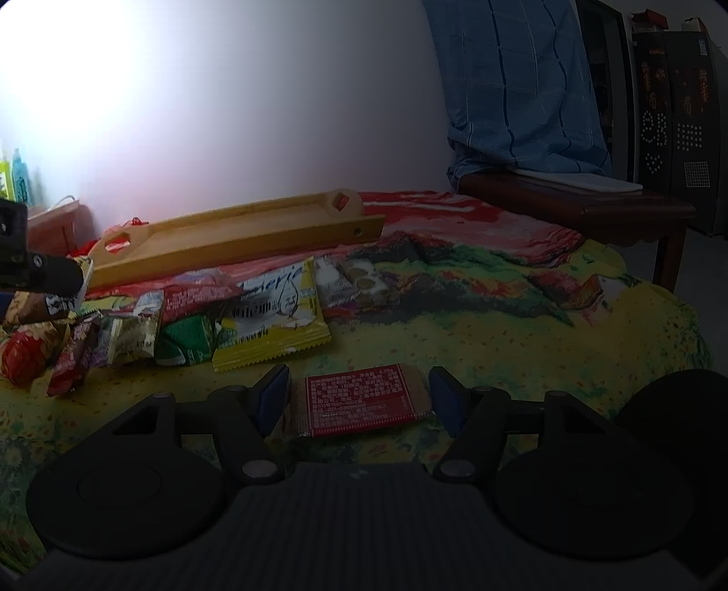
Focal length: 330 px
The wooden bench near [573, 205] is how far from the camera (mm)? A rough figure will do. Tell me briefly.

I'd estimate 421 mm.

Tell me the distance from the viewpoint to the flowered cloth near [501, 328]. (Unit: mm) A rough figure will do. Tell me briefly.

213 mm, roughly.

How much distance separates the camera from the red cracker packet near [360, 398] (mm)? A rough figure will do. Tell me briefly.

It's 137 mm away.

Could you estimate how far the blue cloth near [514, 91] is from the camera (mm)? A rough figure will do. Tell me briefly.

The depth is 663 mm.

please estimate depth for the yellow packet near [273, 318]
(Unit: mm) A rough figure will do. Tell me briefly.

Approximately 204 mm.

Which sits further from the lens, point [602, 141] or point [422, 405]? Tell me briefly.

Point [602, 141], I'd say.

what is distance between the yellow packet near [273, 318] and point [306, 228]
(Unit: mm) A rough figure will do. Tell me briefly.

Looks like 154 mm.

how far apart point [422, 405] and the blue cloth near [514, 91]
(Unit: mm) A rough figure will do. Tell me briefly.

That's roughly 827 mm.

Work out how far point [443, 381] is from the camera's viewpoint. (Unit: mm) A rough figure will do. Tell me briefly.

Estimated at 115 mm.

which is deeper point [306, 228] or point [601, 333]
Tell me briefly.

point [306, 228]

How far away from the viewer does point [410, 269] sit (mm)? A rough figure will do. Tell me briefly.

Around 287 mm.

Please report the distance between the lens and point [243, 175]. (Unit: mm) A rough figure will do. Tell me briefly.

About 719 mm.

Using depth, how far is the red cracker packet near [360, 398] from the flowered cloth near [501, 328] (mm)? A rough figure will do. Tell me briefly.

They're about 123 mm apart.

